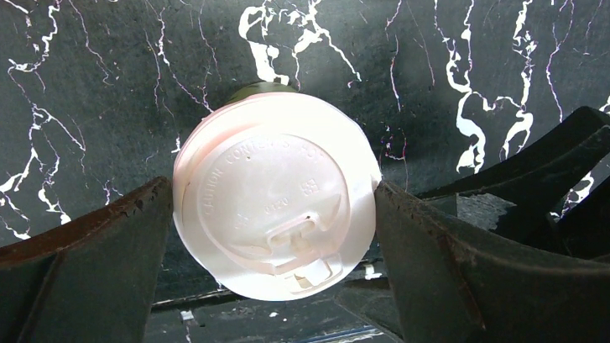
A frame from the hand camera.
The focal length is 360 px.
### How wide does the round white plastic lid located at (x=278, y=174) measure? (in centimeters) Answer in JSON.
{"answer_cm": 8.0}

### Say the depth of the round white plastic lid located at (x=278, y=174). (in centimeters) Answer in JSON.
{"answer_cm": 14.0}

